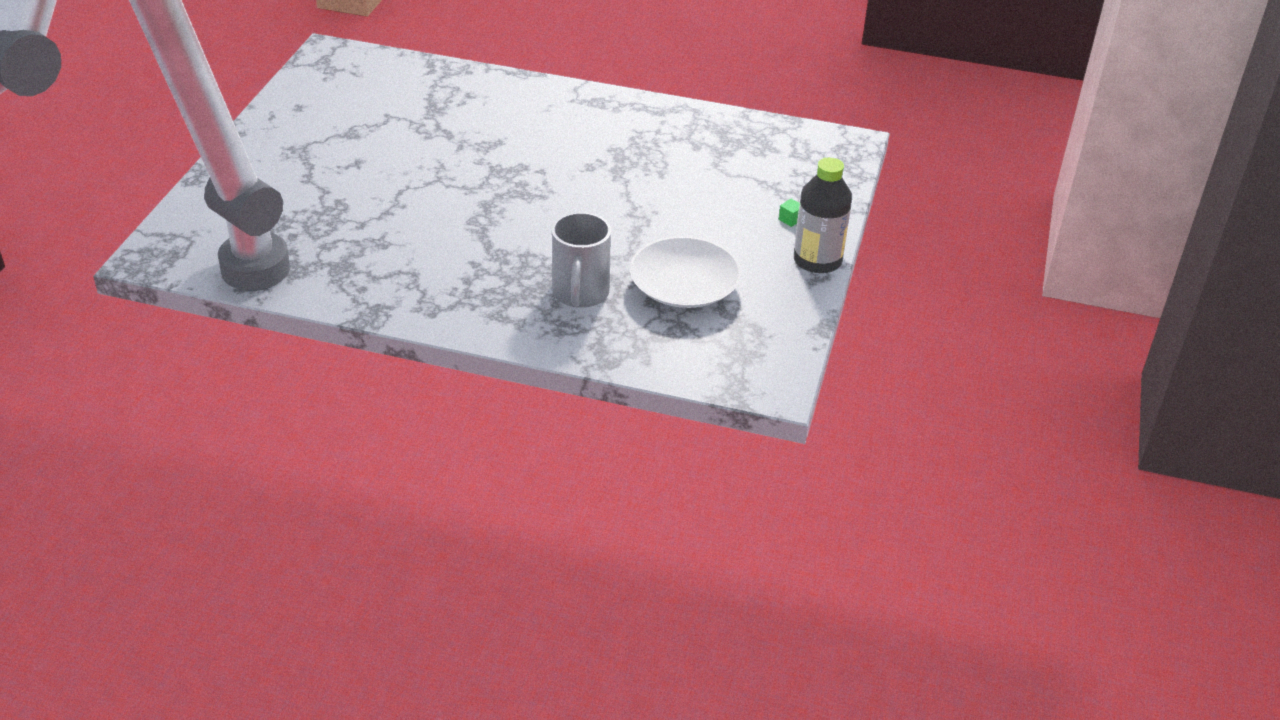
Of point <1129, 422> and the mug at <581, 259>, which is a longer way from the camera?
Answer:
Comparing point <1129, 422> with the mug at <581, 259>, the object at greater depth is point <1129, 422>.
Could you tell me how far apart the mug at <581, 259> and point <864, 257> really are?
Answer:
distance from the mug at <581, 259> to point <864, 257> is roughly 1.69 meters
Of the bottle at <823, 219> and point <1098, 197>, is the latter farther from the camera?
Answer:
Yes
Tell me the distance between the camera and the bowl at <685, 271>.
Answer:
The distance between the lens and the bowl at <685, 271> is 1.77 meters.
